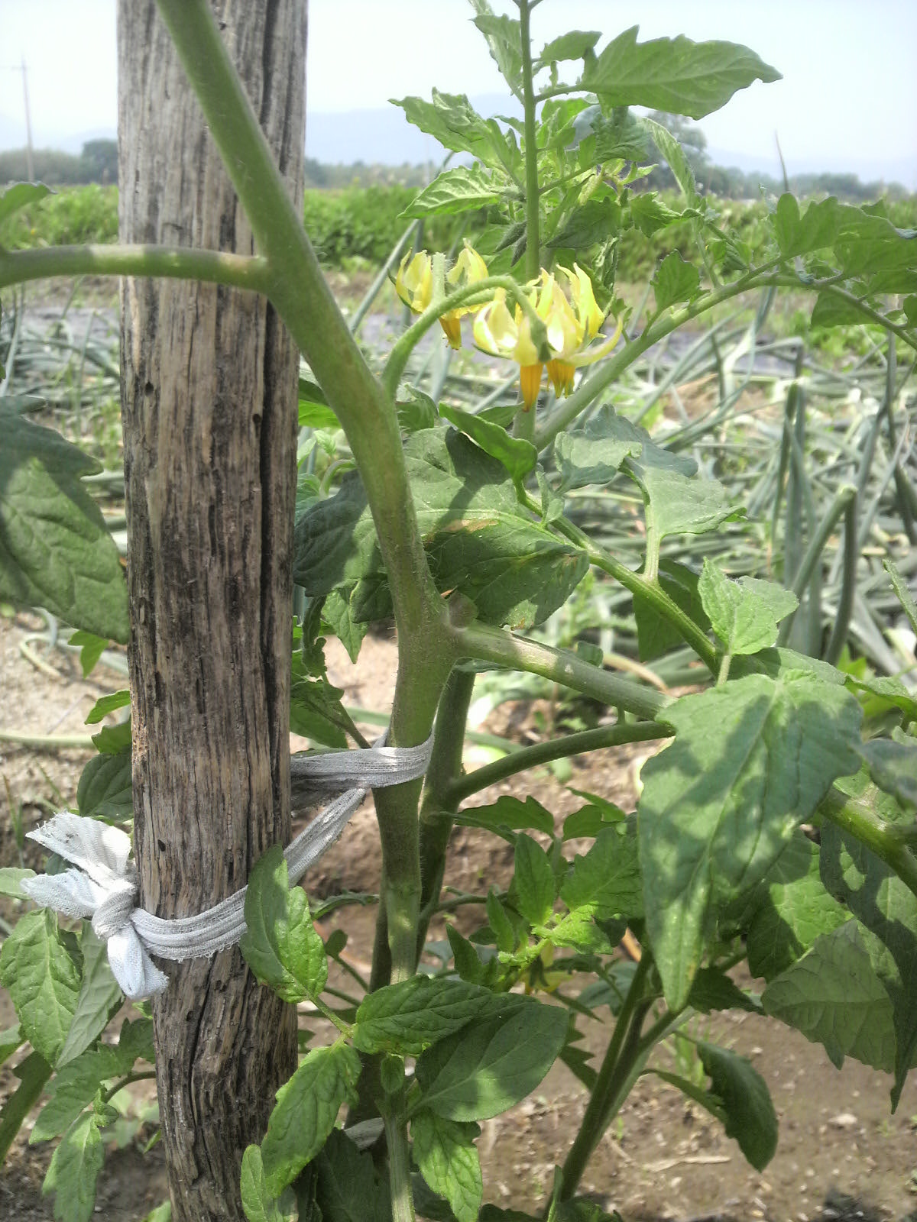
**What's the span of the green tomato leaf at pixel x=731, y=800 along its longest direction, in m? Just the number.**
0.09

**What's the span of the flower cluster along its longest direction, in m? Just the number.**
0.07

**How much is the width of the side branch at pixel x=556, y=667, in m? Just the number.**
0.01

